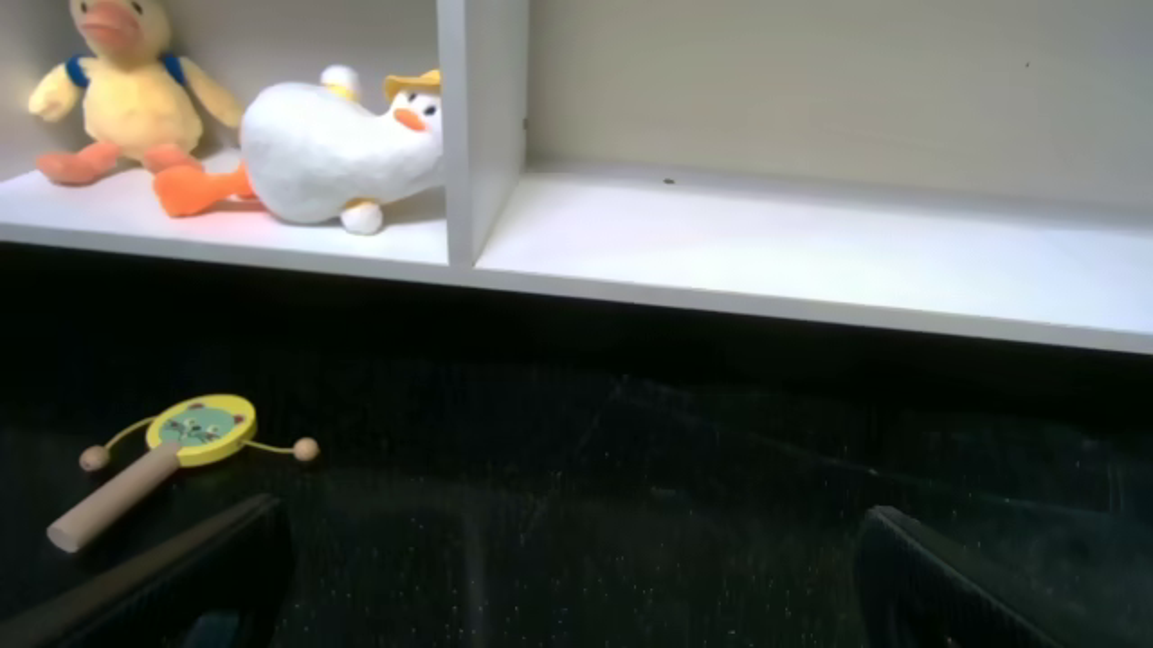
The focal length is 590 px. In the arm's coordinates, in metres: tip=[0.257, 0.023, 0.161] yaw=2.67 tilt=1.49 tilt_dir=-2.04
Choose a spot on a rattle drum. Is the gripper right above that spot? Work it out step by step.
Rattle drum: at (181, 440)
Where the gripper would land: below the image
Gap right in the image ≈ -0.199 m
Gap up in the image ≈ 0.149 m
Image right, in the arm's axes = (cos(yaw), sin(yaw)) = (cos(2.67), sin(2.67)) = (-0.891, 0.454)
Image up, in the arm's axes = (-sin(yaw), cos(yaw)) = (-0.454, -0.891)
Move = gap right · image right + gap up · image up = -0.199 · (-0.891, 0.454) + 0.149 · (-0.454, -0.891) = (0.110, -0.223) m
Goal = tip + move = (0.257, 0.023) + (0.110, -0.223) = (0.367, -0.200) m
Length of the move = √(0.110² + (-0.223)²) = 0.249 m
Lined up (within 0.02 m)? 0.249 ≥ 0.02, so no
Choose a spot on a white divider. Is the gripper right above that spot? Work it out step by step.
White divider: at (483, 126)
Where the gripper would land: below the image
Gap right in the image ≈ -0.053 m
Gap up in the image ≈ 0.248 m
Image right, in the arm's axes = (cos(yaw), sin(yaw)) = (cos(2.67), sin(2.67)) = (-0.891, 0.454)
Image up, in the arm's axes = (-sin(yaw), cos(yaw)) = (-0.454, -0.891)
Move = gap right · image right + gap up · image up = -0.053 · (-0.891, 0.454) + 0.248 · (-0.454, -0.891) = (-0.065, -0.245) m
Goal = tip + move = (0.257, 0.023) + (-0.065, -0.245) = (0.192, -0.222) m
Length of the move = √((-0.065)² + (-0.245)²) = 0.253 m
Lined up (within 0.02 m)? 0.253 ≥ 0.02, so no
